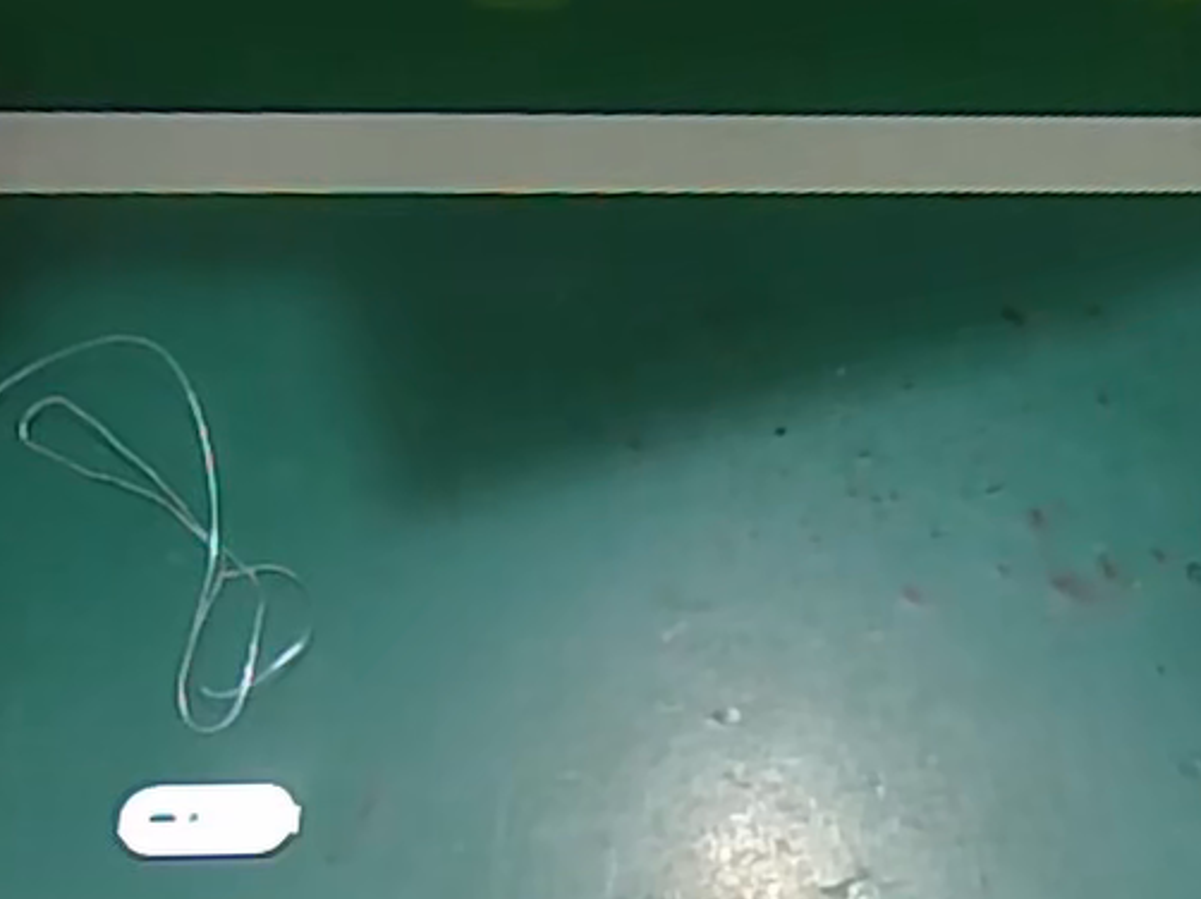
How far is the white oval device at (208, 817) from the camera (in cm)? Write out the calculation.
Endpoints: (115, 822), (301, 819)
Actual span ≈ 5.3 cm
Span in pixels = √((301 - 115)² + (822 - 819)²) = 186 px
Focal length ≈ 1450 px
Depth = focal length · actual span / span in pixels = 1450 · 5.3 / 186 = 41.3 cm
